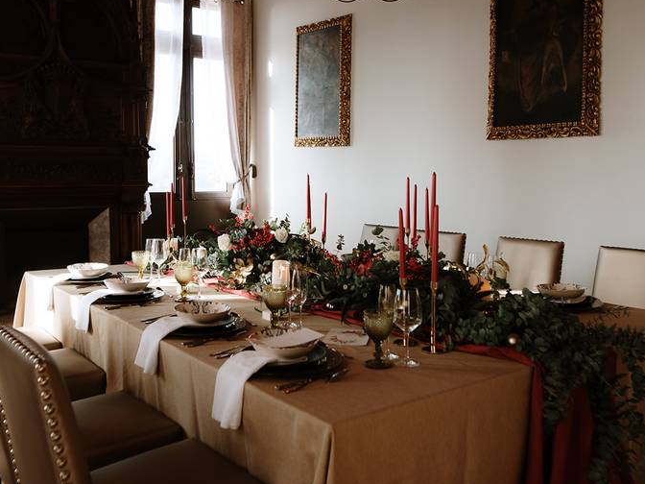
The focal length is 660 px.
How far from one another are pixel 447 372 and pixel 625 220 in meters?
2.99

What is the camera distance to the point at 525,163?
4720mm

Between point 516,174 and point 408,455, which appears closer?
point 408,455

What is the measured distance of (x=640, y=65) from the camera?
4.11 m

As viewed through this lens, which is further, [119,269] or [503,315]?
[119,269]

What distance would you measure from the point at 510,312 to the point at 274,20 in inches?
225

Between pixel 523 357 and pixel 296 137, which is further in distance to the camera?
pixel 296 137

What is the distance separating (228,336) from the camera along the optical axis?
2.11 metres

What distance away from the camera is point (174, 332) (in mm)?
2129

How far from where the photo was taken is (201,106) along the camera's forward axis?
7013mm

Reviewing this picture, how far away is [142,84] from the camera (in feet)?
19.0

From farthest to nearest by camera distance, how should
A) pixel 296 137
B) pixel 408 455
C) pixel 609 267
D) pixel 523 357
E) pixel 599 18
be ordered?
pixel 296 137 → pixel 599 18 → pixel 609 267 → pixel 523 357 → pixel 408 455

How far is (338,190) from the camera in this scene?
631 cm

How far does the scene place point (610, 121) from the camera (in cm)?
426

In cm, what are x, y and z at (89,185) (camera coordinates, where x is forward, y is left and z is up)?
(556, 197, 48)

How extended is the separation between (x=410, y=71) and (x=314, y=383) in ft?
14.1

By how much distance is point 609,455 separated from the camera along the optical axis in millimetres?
1796

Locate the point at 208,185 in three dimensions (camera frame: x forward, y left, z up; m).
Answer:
(7.18, 1.24, 0.61)

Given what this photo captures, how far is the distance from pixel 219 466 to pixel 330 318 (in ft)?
2.67

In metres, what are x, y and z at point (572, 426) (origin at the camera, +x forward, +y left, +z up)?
(1.83, -0.68, -0.50)

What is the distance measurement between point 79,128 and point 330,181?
7.67 ft

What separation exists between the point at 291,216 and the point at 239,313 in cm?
445

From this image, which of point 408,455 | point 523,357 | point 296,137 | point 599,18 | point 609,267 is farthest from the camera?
point 296,137
